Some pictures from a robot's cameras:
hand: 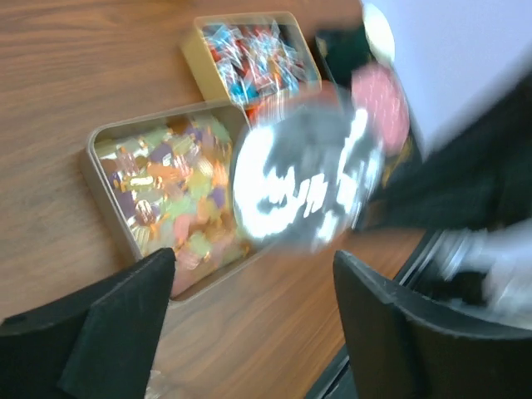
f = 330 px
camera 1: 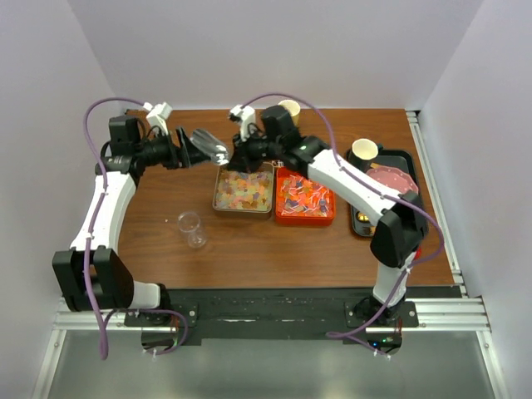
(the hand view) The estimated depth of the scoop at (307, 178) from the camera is 6.8 in.
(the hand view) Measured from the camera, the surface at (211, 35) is 17.1 in away.
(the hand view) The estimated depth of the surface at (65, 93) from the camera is 13.1 in.
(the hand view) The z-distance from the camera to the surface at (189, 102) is 16.5 in.
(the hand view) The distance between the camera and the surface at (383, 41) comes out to 20.5 in.
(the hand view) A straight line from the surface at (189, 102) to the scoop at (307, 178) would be 11.8 in long.
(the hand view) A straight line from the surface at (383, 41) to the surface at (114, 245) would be 19.6 in long.
